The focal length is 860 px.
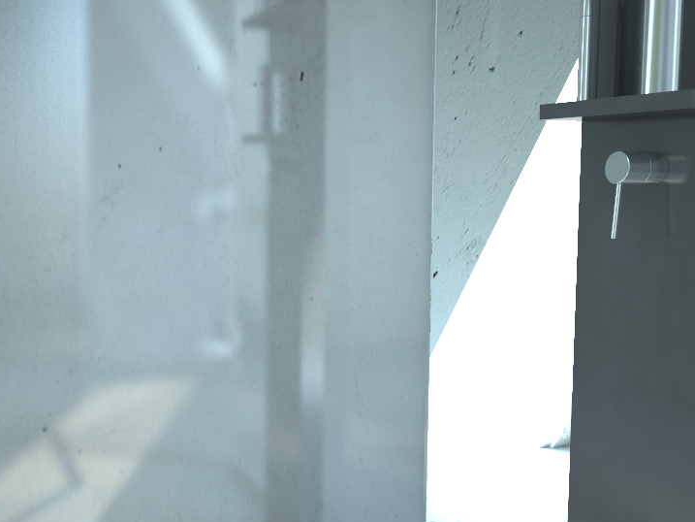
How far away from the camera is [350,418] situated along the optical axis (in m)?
1.62

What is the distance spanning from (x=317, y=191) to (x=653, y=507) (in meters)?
0.76

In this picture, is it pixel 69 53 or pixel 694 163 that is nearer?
pixel 694 163

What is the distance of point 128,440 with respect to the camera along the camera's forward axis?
1.44 meters

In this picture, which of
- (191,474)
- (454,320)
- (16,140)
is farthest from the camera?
(454,320)

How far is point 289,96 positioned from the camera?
1.51 meters

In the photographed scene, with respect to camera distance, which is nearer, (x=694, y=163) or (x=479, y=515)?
(x=694, y=163)

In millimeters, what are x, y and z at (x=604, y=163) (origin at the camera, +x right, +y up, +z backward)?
(335, 128, -1144)

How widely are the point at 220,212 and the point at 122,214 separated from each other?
17 centimetres

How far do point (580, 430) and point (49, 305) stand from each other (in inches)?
32.6

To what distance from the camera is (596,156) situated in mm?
1156

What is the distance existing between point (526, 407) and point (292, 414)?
1.39 feet

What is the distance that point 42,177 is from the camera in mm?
1336

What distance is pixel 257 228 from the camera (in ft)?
4.93

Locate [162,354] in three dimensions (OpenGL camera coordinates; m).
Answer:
(-0.32, -0.16, -1.45)

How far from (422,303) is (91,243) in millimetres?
639

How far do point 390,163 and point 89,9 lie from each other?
23.5 inches

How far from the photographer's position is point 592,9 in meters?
1.09

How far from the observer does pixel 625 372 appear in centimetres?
112

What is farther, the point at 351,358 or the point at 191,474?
the point at 351,358

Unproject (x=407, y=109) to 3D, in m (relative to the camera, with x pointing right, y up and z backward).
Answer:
(0.11, 0.28, -1.61)

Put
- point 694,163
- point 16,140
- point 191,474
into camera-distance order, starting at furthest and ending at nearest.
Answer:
point 191,474 > point 16,140 > point 694,163

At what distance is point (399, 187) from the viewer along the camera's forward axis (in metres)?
1.62
